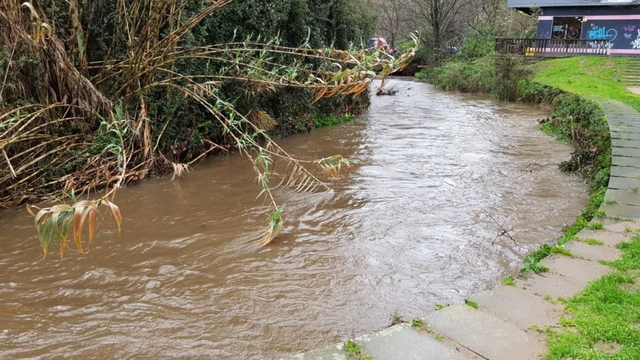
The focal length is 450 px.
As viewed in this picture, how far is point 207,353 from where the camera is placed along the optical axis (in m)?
3.00

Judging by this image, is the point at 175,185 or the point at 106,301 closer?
the point at 106,301

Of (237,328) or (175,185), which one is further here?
(175,185)

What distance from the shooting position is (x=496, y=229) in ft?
16.8

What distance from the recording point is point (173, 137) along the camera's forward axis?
7.36 meters

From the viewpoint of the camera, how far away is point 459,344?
7.96 ft

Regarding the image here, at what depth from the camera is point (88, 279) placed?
13.0 feet

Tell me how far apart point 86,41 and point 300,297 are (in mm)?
4811

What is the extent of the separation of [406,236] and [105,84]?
4.74 meters

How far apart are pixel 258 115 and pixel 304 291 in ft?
18.3

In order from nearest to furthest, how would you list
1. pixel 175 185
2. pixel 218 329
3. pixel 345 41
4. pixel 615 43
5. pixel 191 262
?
pixel 218 329, pixel 191 262, pixel 175 185, pixel 345 41, pixel 615 43

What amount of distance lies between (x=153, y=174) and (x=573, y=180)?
255 inches

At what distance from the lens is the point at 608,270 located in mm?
3299

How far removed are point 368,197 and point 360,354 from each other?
4027mm

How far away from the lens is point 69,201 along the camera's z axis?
5.80 metres

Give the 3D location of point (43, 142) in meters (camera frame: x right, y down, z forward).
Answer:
(-3.39, -0.46, 5.58)

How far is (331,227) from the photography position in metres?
5.20

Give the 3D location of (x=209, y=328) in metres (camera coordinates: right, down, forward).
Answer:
(-0.80, 1.07, 3.28)

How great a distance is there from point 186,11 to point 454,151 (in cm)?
557

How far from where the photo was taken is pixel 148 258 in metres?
4.36

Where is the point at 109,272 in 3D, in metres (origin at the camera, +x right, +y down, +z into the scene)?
(-1.90, 0.83, 4.09)

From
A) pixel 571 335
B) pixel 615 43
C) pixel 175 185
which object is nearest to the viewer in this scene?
pixel 571 335

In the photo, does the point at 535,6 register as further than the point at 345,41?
Yes
